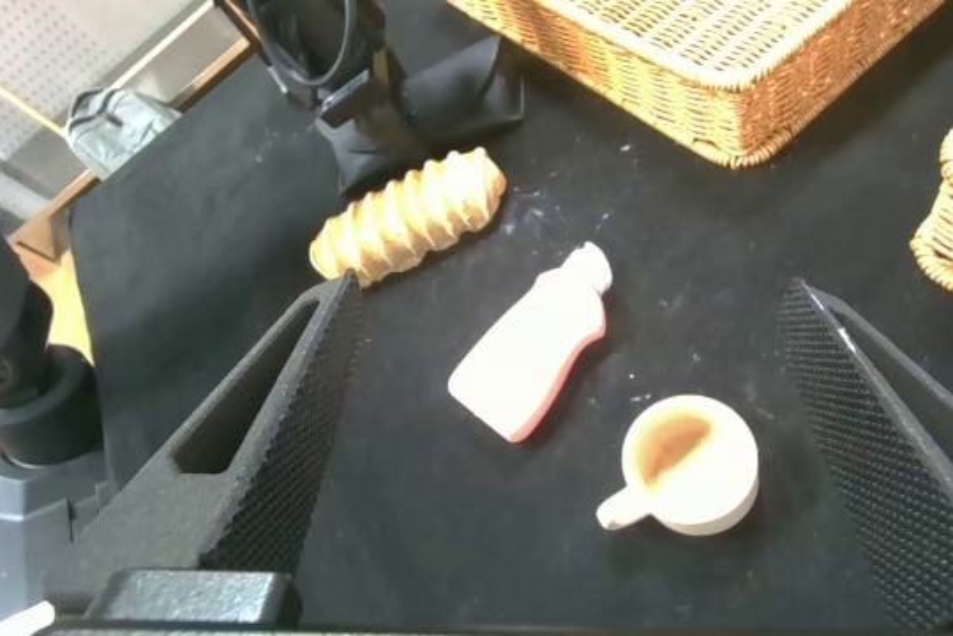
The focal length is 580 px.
Planning a pinch grasp on the bottle seen at [505, 380]: how wide is it? No need to be exact. Say it as you would aloud.
Two inches.
teleop here, will the cup seen at [690, 451] fit between the pads at 1 inch open?
No.
how long is the thing, the bottle seen at [505, 380]
No need to be exact. Say it as you would aloud.
Four inches.
